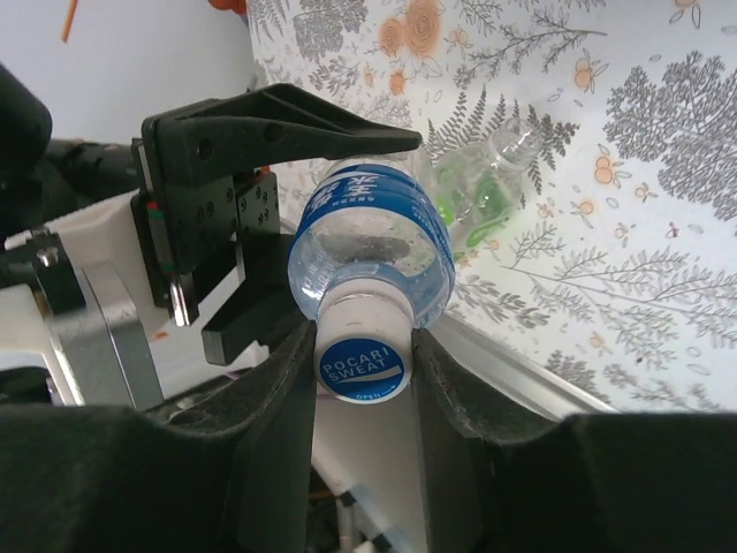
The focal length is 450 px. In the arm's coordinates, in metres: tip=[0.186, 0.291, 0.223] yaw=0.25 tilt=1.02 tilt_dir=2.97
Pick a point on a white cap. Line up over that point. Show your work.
White cap: at (364, 317)
Where the gripper would land: (436, 305)
Offset right in the image: about 0.011 m (as if seen from straight overhead; perspective puts the point's pixel left of the landing spot)
Offset up in the image: about 0.017 m (as if seen from straight overhead; perspective puts the point's pixel below the landing spot)
Image right, in the arm's axes = (cos(yaw), sin(yaw)) = (cos(0.25), sin(0.25)) = (0.969, 0.247)
Image up, in the arm's axes = (-sin(yaw), cos(yaw)) = (-0.247, 0.969)
Move = offset right * image right + offset up * image up = 0.011 * (0.969, 0.247) + 0.017 * (-0.247, 0.969) = (0.006, 0.019) m
Target = tip + move = (0.186, 0.291) + (0.006, 0.019) = (0.192, 0.310) m
Length of the move = sqrt(0.006^2 + 0.019^2) = 0.01992 m
Lined up before the move (within 0.02 m)? 0.01992 < 0.02, so yes
